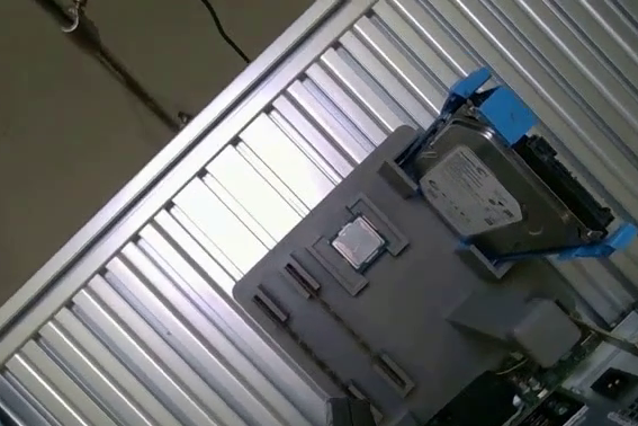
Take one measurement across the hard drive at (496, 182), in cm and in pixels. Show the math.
Physical span ~ 10.0 cm
Edge pixels: (441, 127), (562, 248)
Span in pixels = sqrt((562 - 441)**2 + (248 - 127)**2) = 171 px
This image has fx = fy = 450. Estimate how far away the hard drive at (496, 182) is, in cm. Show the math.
Depth = focal length * physical span / span in pixels = 450 * 10.0 / 171 = 26.3 cm
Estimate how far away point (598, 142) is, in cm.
38.2
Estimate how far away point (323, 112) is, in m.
0.377
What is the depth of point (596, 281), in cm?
38.4
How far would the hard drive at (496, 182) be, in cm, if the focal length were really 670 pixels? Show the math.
Depth = focal length * physical span / span in pixels = 670 * 10.0 / 171 = 39.2 cm
